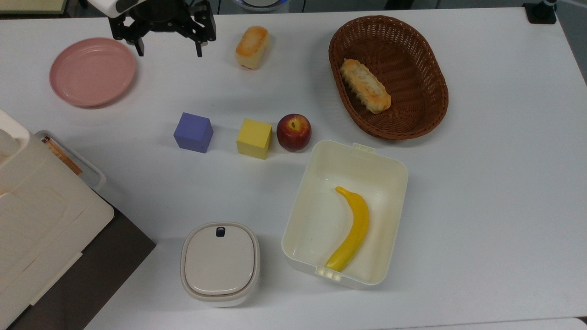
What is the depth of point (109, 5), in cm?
46.7
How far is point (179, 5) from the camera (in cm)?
55.8
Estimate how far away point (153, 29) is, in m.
0.609
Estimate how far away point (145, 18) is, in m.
0.551
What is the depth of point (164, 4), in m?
0.533
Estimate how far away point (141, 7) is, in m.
0.531
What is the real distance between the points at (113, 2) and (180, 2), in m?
0.106
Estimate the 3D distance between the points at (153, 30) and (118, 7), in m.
0.131
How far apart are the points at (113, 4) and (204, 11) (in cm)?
14.6
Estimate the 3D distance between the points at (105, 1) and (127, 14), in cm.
12.4
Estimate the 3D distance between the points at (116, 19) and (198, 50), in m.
0.129
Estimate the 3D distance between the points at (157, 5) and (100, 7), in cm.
7.9
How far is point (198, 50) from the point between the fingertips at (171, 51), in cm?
5.1
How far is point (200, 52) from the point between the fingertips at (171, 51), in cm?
5.2
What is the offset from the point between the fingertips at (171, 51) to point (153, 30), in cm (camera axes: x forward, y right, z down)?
-6.8, -0.6, -1.2
